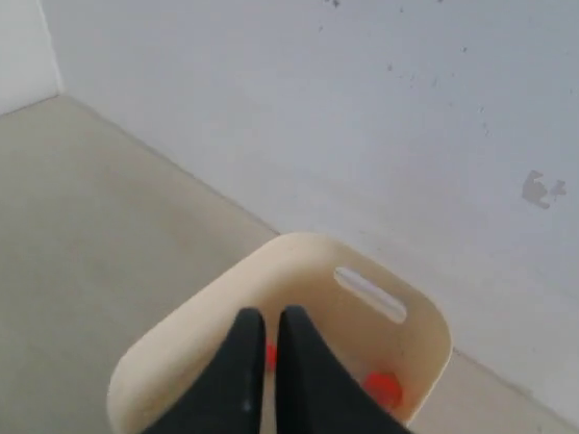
<question>The surface at column 173, row 235 or the surface at column 456, row 309, which one's closer?</question>
<answer>surface at column 456, row 309</answer>
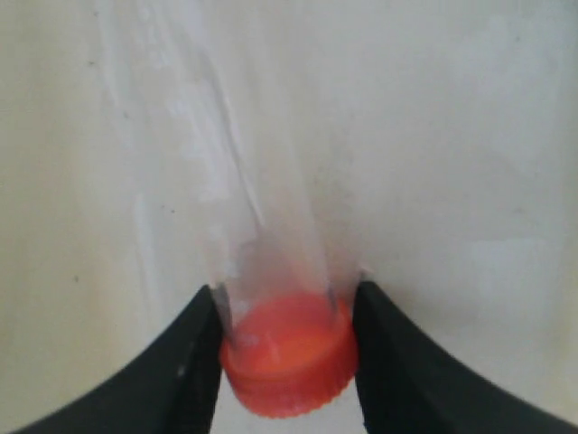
<question>The surface at column 565, row 99 or the surface at column 292, row 258, which one's closer?</question>
<answer>surface at column 565, row 99</answer>
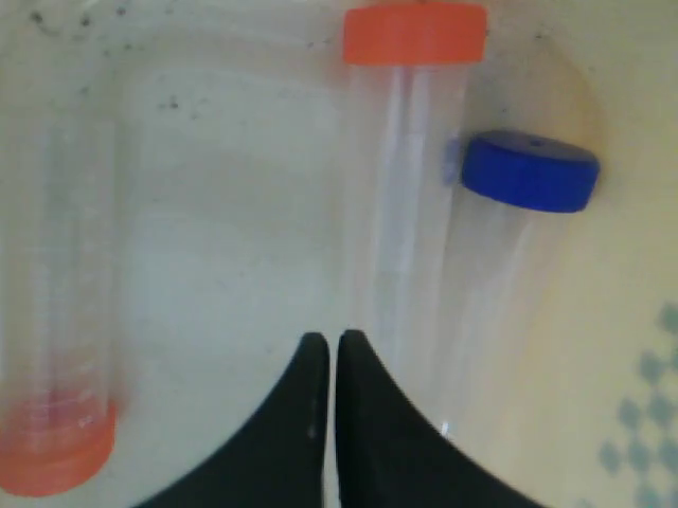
<question>The surface at column 127, row 42 or the surface at column 557, row 348, which one's closer?</question>
<answer>surface at column 127, row 42</answer>
